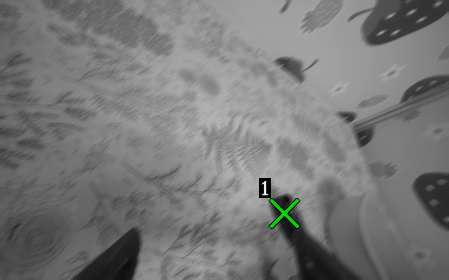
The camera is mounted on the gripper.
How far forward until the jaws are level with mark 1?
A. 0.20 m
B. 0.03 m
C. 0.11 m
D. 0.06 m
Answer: C
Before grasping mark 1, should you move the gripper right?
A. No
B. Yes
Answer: B
